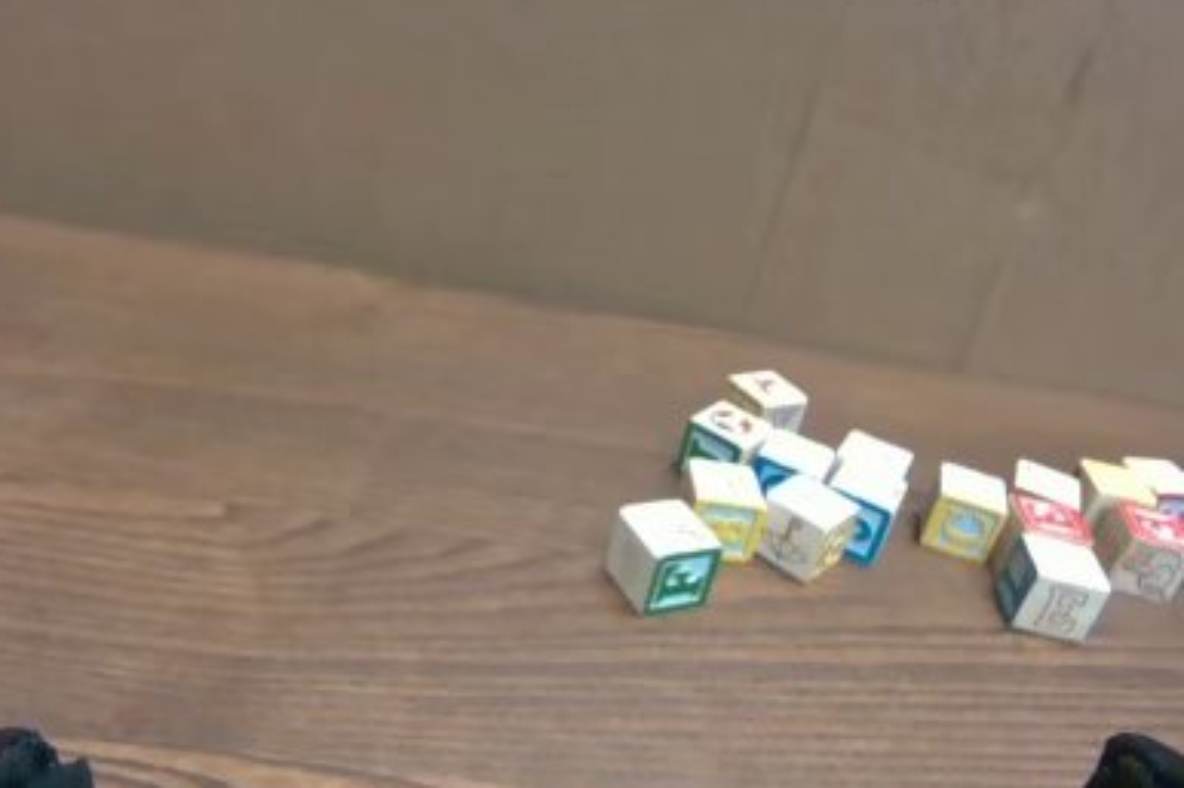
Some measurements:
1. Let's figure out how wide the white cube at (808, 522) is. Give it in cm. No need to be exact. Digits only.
4
